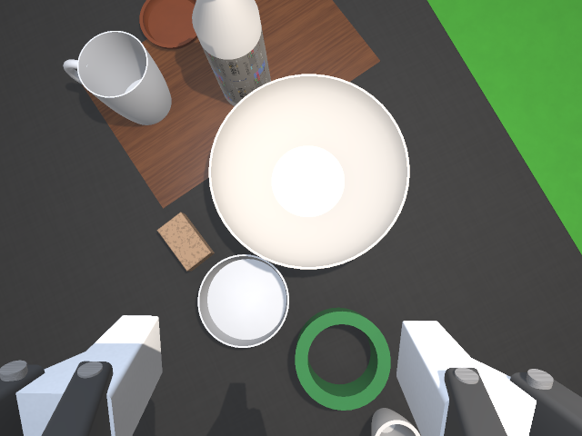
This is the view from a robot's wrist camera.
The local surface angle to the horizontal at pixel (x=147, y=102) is 88°.
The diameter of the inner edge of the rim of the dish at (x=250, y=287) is 10.2 cm.
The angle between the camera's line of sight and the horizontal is 82°.
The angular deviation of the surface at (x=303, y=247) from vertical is 48°.
